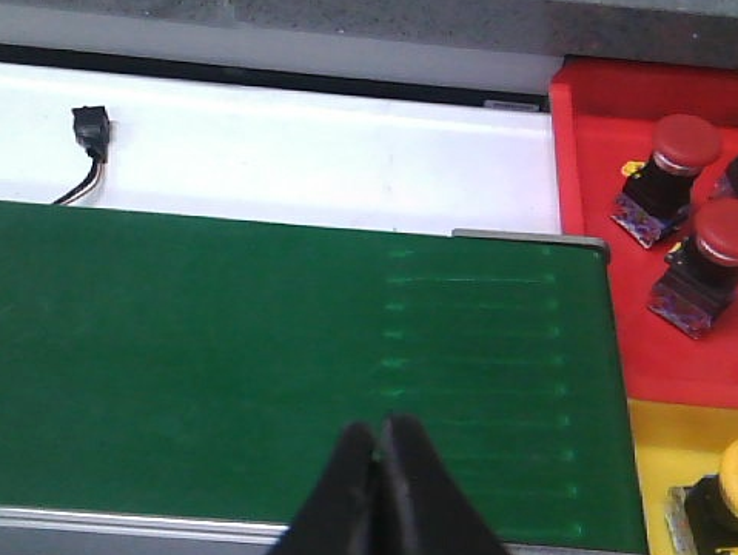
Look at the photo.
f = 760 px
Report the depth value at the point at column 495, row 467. 12.1 inches
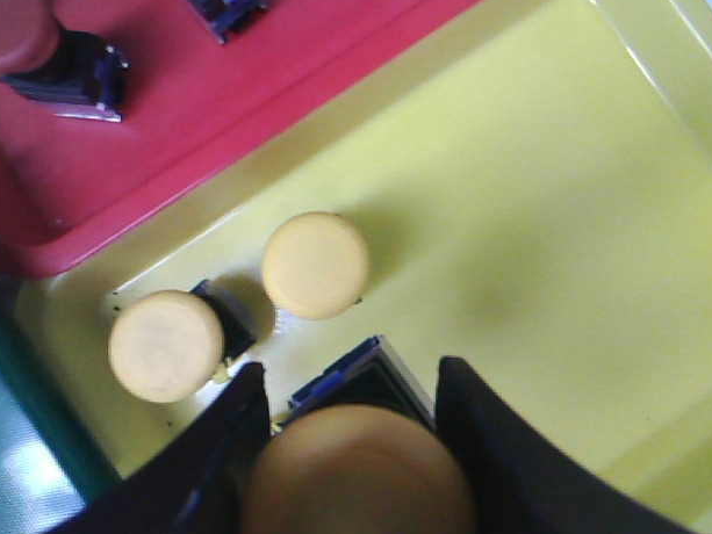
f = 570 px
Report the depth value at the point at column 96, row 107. 10.0 inches
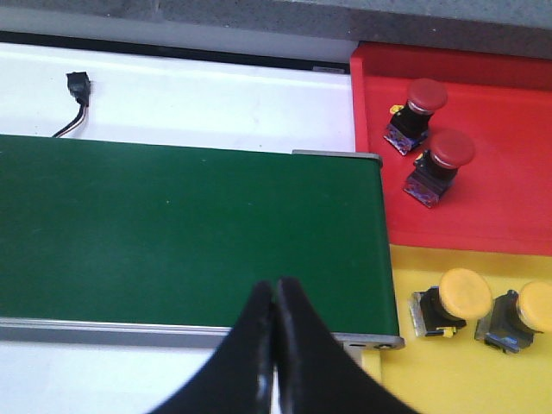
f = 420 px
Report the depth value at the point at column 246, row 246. 12.6 inches
